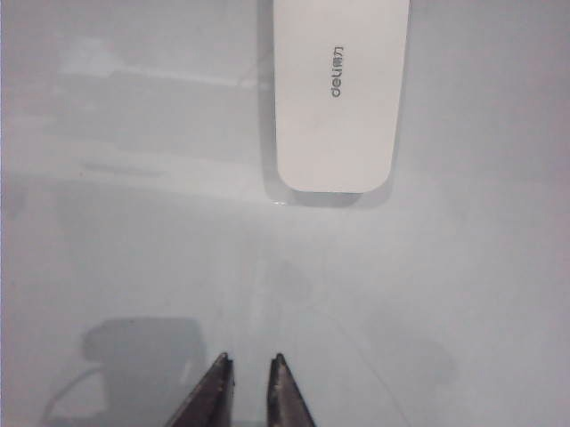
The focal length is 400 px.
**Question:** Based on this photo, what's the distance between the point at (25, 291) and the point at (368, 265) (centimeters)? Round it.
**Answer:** Estimated: 20 cm.

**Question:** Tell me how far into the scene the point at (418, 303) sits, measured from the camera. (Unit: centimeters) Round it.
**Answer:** It's 25 cm away.

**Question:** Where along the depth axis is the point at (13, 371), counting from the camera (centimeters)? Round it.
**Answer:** Around 26 cm.

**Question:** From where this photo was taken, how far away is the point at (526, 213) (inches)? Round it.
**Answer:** The camera is 9 in from the point at (526, 213).

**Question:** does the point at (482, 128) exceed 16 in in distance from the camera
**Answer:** Nope

